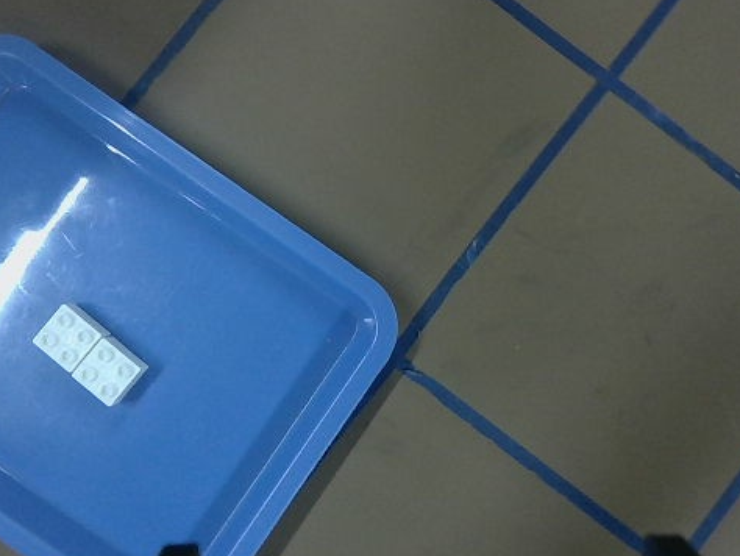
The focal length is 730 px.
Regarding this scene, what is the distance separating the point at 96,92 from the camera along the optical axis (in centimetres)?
45.6

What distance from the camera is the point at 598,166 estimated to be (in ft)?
1.62

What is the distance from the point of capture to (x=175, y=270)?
483mm

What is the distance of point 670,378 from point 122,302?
1.213ft

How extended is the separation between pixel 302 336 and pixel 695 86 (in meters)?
0.32

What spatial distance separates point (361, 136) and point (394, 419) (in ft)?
0.62

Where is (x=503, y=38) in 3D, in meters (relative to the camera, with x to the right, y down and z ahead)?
(0.090, -0.162, 0.496)

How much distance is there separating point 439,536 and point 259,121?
302 millimetres

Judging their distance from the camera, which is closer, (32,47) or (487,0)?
(32,47)

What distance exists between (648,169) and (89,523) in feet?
1.45

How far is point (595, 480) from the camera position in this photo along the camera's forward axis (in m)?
0.48

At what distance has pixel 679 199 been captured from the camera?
493mm

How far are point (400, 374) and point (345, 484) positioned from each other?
8.2cm

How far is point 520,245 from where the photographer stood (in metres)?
0.49

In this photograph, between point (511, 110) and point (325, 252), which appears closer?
point (325, 252)

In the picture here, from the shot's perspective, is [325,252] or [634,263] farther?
[634,263]

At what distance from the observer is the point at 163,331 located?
481 millimetres

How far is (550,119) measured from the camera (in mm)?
494

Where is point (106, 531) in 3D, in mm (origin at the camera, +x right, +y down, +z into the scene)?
(-174, 168, 475)

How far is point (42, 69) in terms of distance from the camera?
1.498 feet

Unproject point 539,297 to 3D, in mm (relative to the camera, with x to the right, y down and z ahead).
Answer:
(114, 13, 488)
